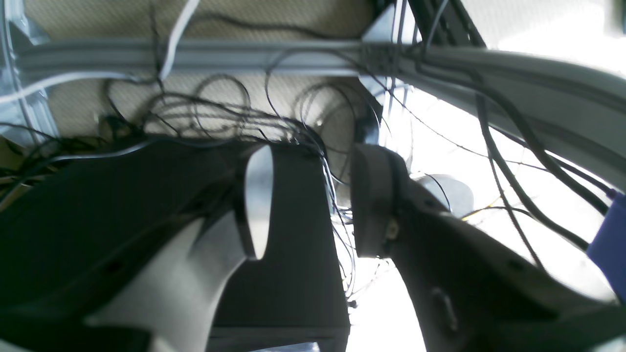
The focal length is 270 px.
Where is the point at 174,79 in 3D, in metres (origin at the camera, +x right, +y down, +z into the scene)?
(-0.316, -0.217, 0.580)

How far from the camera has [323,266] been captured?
0.30 metres

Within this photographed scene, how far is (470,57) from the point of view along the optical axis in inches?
11.06

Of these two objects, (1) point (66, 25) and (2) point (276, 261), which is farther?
(1) point (66, 25)

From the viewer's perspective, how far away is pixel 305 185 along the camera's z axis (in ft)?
1.50

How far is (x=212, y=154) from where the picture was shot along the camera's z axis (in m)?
0.55

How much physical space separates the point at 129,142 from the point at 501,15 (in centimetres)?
81.8

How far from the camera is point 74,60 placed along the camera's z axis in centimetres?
52.5

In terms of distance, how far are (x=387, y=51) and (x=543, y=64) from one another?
35.3 centimetres

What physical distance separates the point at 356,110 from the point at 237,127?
0.931 ft

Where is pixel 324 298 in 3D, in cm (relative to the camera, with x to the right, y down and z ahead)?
(0.6, 12.0, 26.6)

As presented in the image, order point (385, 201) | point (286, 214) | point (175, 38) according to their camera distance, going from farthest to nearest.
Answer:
1. point (175, 38)
2. point (286, 214)
3. point (385, 201)

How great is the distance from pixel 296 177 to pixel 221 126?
27.2cm

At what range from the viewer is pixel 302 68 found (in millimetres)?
536

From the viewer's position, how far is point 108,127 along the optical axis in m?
0.62

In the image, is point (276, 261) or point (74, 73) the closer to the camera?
point (276, 261)

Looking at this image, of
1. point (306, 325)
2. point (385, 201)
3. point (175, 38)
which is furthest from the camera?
point (175, 38)

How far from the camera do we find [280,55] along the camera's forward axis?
531 mm

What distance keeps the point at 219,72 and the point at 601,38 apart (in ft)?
2.79

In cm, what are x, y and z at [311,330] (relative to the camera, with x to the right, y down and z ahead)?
(-0.6, 13.7, 24.0)

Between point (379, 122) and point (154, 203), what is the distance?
1.549ft

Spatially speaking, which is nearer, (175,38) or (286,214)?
(286,214)

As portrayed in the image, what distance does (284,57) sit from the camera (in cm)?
53.2
